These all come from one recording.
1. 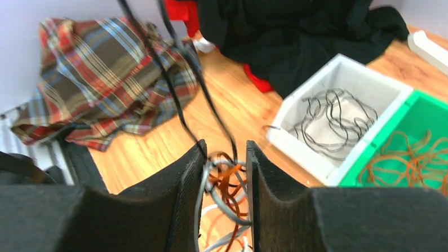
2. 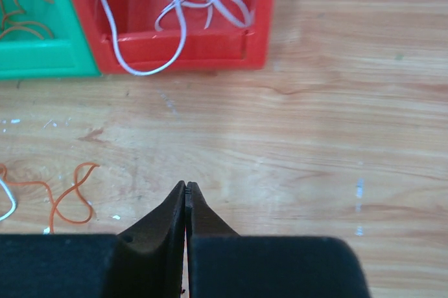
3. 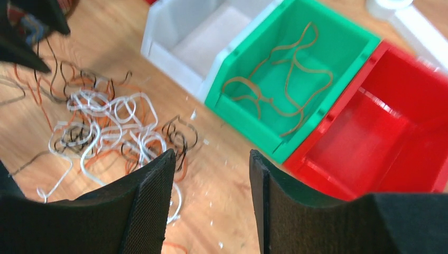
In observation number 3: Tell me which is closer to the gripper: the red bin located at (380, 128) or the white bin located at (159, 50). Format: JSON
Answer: {"value": "white bin"}
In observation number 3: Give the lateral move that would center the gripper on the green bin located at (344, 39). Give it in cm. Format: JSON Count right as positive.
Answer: {"right_cm": 15.7}
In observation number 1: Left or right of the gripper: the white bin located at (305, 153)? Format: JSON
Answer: {"value": "right"}
